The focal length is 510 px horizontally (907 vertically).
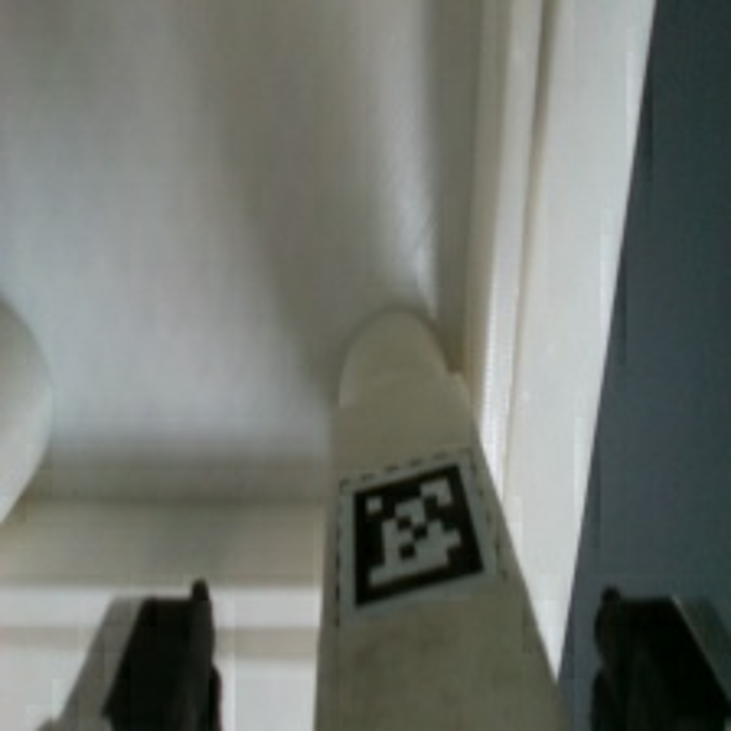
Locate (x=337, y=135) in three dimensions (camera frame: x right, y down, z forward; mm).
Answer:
(-9, -34, 137)

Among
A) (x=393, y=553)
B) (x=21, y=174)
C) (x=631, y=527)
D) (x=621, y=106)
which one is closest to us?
(x=393, y=553)

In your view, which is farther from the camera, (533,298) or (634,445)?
(634,445)

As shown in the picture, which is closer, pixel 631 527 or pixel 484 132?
pixel 484 132

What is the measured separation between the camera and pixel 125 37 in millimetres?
130

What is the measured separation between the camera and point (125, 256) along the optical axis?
14.2 cm

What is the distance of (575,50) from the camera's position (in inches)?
4.28

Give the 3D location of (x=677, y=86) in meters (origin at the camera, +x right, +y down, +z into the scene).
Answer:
(0.083, -0.042, 0.140)

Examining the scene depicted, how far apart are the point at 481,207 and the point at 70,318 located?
0.114 meters

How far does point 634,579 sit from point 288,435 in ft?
0.383

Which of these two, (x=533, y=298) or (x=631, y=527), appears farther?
(x=631, y=527)

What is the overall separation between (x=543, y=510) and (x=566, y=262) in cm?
3.6

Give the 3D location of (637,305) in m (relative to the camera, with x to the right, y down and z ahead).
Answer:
(0.078, -0.009, 0.152)

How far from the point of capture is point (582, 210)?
11.5 cm

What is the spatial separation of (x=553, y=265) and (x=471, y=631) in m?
0.060

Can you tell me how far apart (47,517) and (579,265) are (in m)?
0.151

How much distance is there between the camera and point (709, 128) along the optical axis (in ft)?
0.468

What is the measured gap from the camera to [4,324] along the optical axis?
141mm

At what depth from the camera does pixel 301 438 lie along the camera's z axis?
15.4 cm

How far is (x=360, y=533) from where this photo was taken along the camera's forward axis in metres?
0.093

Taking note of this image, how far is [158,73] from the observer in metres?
0.132

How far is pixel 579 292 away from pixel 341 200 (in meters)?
0.062

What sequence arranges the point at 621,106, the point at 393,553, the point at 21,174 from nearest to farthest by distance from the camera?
the point at 393,553 → the point at 621,106 → the point at 21,174
